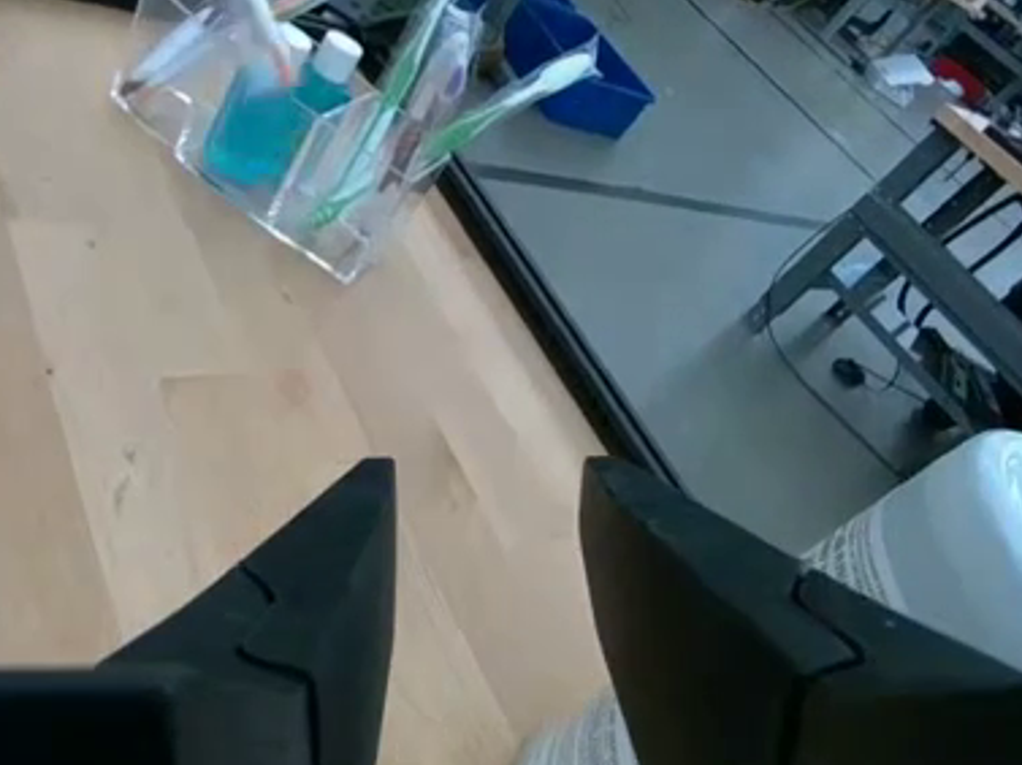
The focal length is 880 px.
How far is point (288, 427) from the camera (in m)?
0.405
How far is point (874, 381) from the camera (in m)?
2.921
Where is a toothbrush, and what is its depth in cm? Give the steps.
Location: (565, 69)
Endpoints: (421, 152), (594, 56)
Size in the image = √((594 − 421)² + (152 − 56)²) = 198 px
Physical size ≈ 10.9 cm
Depth = focal length × physical size ÷ size in the image = 880 × 10.9 ÷ 198 = 48.4 cm
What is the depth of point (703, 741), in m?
0.073
